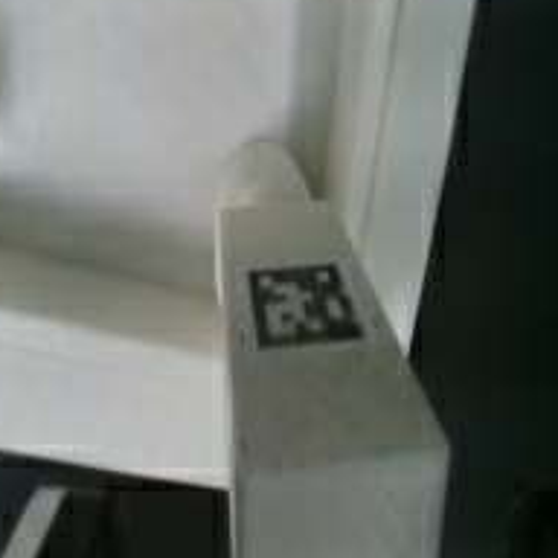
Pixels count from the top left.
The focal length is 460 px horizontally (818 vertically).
distance camera to the surface at [236, 373] - 3.1 inches.
the surface at [68, 1] distance from viewpoint - 5.3 inches.
camera-to-surface at [402, 312] distance - 5.7 inches.
the surface at [515, 472]/the surface at [274, 335] farther from lens - The surface at [515, 472].
